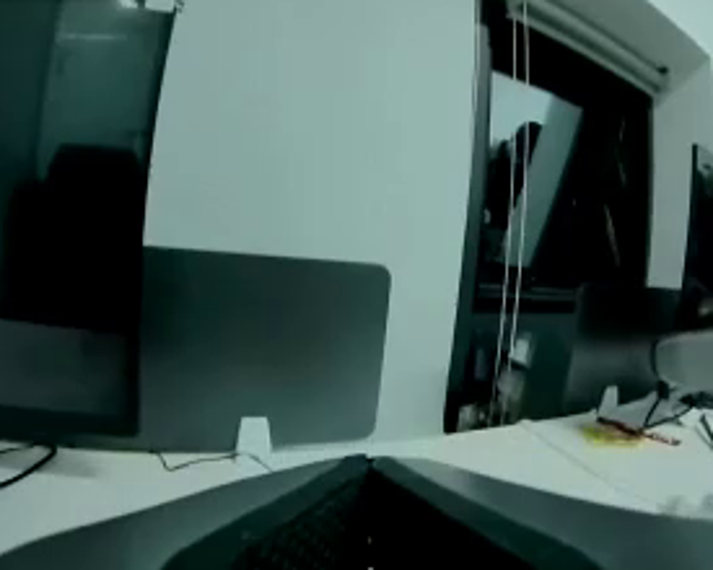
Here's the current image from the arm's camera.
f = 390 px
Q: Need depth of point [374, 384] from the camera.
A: 506 millimetres.
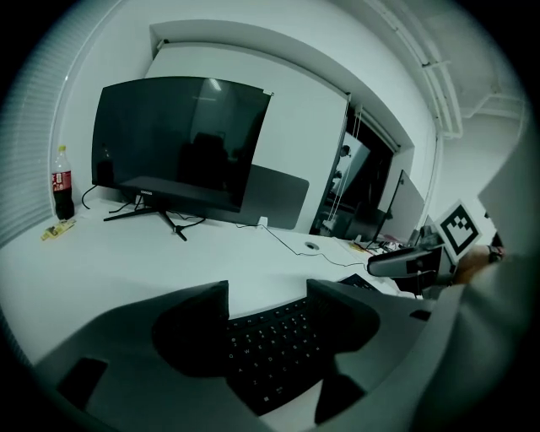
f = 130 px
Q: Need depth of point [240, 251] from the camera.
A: 369 millimetres.
